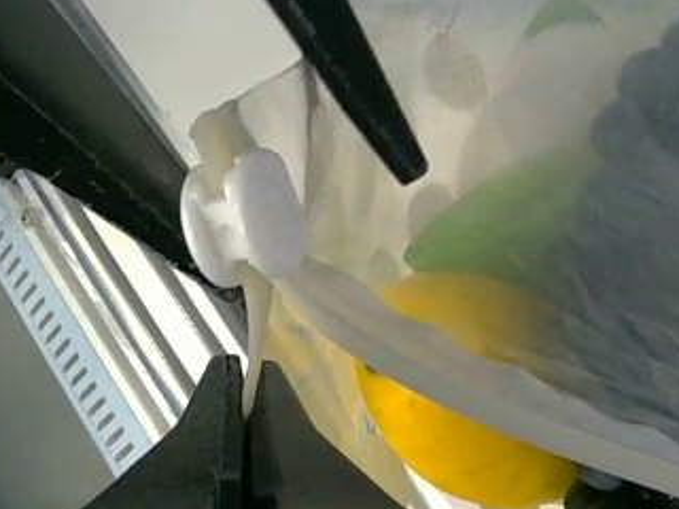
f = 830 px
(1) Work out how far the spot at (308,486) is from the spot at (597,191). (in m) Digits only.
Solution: 0.26
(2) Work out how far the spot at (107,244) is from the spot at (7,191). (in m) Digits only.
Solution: 0.09
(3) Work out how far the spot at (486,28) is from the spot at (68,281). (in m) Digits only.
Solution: 0.29
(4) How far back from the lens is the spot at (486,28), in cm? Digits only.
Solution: 36
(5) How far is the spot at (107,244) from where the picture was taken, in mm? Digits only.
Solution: 478
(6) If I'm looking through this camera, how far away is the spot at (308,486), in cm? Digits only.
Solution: 9
